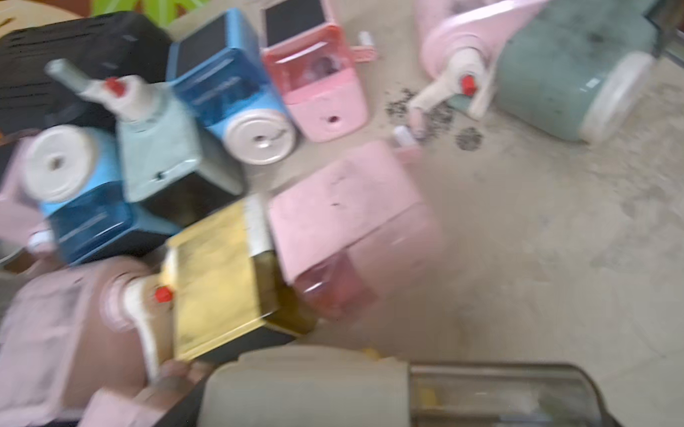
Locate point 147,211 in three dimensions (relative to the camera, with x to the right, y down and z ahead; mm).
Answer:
(-129, -2, 241)

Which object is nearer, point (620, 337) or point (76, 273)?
point (620, 337)

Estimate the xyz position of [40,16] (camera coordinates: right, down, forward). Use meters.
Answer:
(-0.355, -0.219, 0.430)

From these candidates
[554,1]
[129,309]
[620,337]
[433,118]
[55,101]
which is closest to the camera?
[620,337]

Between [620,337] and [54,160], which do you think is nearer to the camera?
[620,337]

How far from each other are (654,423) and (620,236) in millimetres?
82

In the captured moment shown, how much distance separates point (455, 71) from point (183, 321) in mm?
211

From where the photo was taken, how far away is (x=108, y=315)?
8.50 inches

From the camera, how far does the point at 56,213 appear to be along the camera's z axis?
0.769ft

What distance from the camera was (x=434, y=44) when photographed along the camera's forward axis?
0.214m

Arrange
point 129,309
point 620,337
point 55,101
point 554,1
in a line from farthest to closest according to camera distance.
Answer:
point 55,101 → point 129,309 → point 554,1 → point 620,337

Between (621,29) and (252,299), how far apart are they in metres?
0.229

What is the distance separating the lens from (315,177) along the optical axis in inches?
7.32

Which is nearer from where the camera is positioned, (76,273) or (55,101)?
(76,273)

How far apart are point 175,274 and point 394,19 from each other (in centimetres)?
26.8

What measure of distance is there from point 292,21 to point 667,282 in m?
0.251

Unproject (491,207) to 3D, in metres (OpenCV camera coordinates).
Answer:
(0.094, -0.004, 0.200)

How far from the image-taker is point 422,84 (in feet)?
0.849

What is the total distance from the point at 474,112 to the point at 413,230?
0.378ft

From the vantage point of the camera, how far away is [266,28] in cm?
22.0

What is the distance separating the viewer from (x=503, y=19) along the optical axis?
0.197 meters

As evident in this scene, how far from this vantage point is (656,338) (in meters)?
0.146

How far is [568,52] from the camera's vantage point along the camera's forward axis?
6.40 inches
